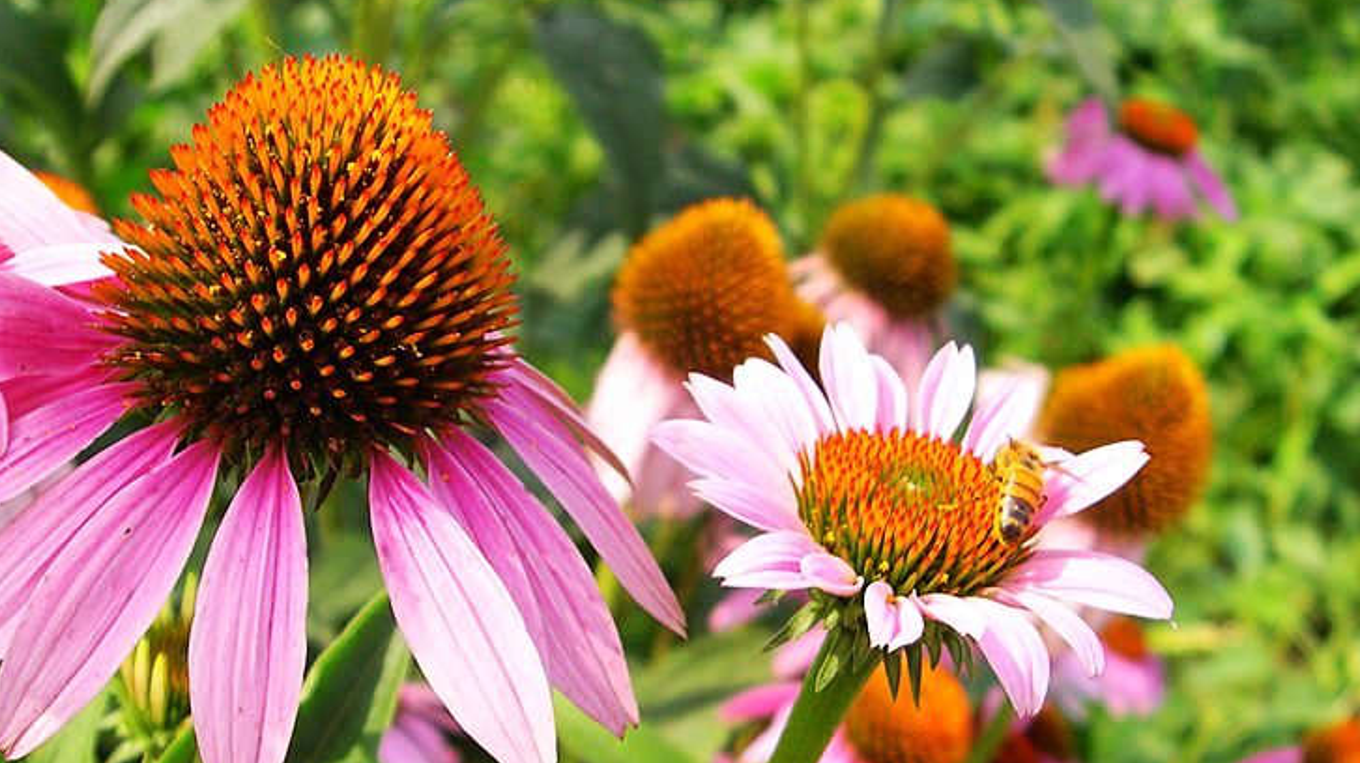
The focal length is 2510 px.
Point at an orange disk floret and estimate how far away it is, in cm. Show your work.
Pixel: (311, 273)
Edges: (303, 479), (322, 60)
Apparent size = √((322 - 303)² + (479 - 60)²) = 419 px
True size ≈ 4.3 cm
Distance from the camera = focal length × true size / apparent size = 2510 × 4.3 / 419 = 25.8 cm
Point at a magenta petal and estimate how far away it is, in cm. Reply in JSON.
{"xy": [251, 638], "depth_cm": 23.8}
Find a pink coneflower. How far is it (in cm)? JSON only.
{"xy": [277, 395], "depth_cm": 25.2}
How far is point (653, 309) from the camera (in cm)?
40.2
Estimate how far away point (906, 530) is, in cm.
26.1
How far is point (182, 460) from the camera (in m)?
0.25
